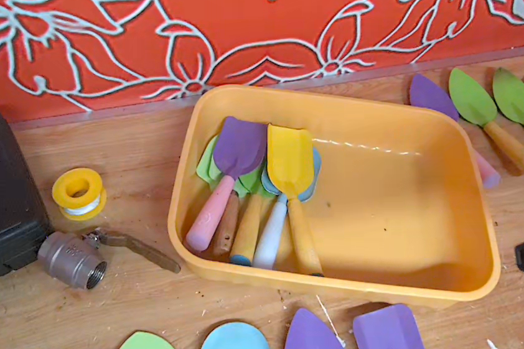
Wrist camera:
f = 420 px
Which image direction, right or left, takes a centred tool away from the yellow tape roll?

Right.

If the camera pans steadily, which direction, left or right, keeps the yellow tape roll in view the longest?

Left.

